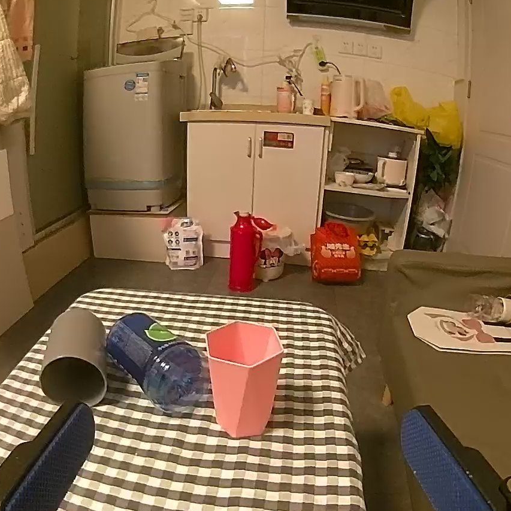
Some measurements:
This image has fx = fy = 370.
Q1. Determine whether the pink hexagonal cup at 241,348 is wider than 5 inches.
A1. nope

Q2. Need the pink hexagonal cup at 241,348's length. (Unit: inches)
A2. approximately 4.2 inches

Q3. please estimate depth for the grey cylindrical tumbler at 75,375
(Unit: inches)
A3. approximately 14.8 inches

